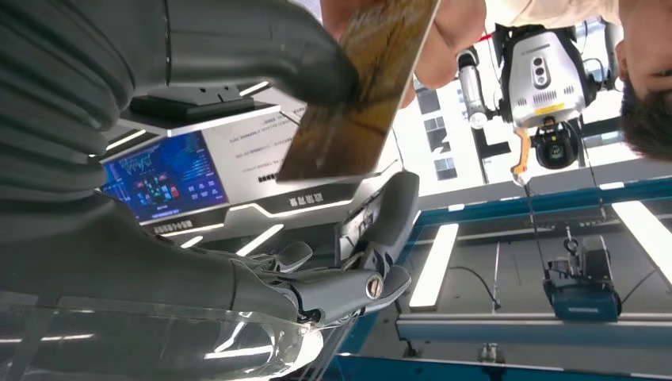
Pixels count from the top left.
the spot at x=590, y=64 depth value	5 feet
